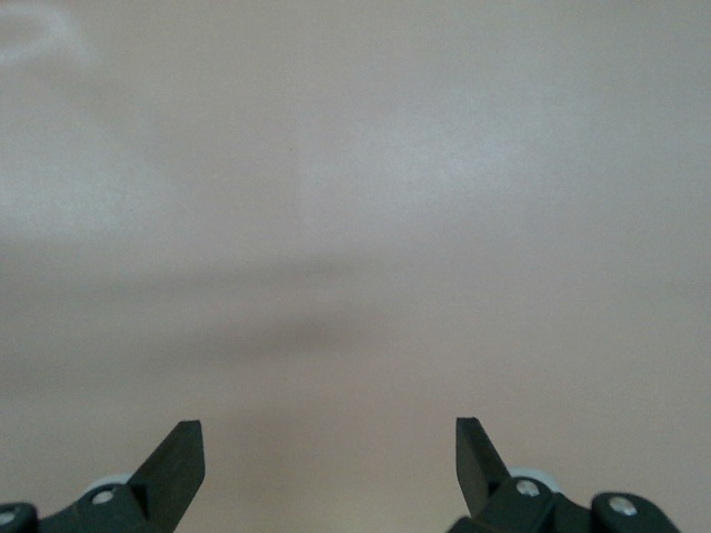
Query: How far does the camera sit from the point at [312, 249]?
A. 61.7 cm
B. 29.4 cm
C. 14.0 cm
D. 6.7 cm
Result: A. 61.7 cm
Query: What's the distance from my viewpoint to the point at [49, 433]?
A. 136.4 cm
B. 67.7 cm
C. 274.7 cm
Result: B. 67.7 cm
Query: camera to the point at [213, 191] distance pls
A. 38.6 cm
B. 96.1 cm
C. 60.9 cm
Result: C. 60.9 cm
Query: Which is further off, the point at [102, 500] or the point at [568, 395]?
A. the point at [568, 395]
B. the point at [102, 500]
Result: A. the point at [568, 395]
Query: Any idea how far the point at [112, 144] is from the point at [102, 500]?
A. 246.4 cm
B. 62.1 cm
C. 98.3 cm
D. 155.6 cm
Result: B. 62.1 cm
